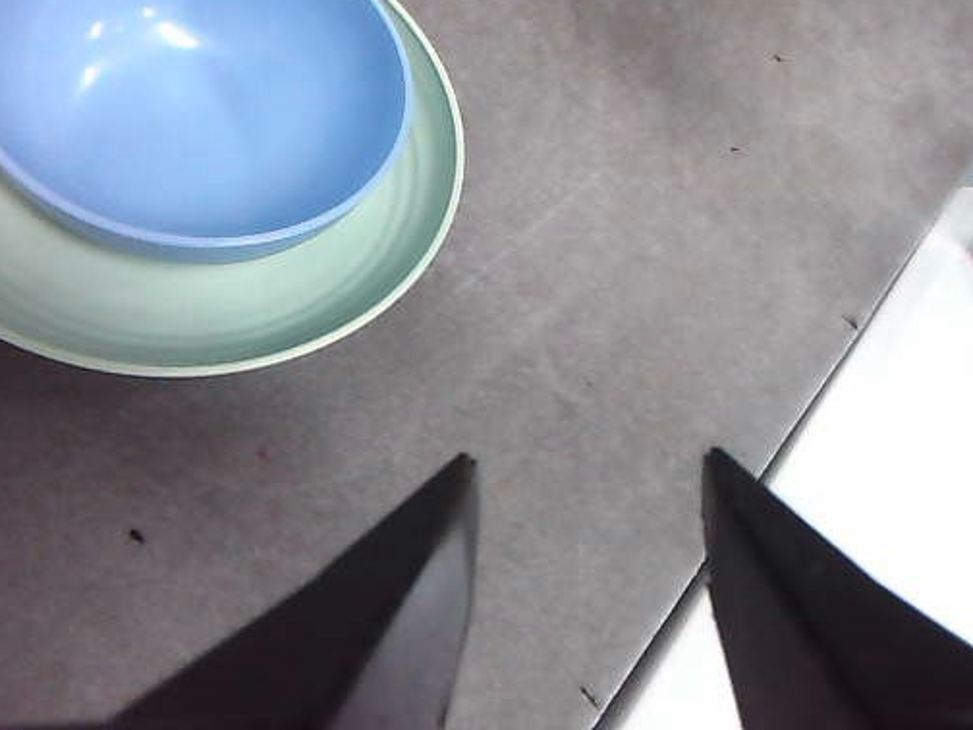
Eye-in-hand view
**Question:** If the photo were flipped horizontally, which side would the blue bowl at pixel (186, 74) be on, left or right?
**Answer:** Right.

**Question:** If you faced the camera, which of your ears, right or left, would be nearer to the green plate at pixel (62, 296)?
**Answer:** Right.

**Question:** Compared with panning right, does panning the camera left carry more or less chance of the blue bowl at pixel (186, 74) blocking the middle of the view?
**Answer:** More.

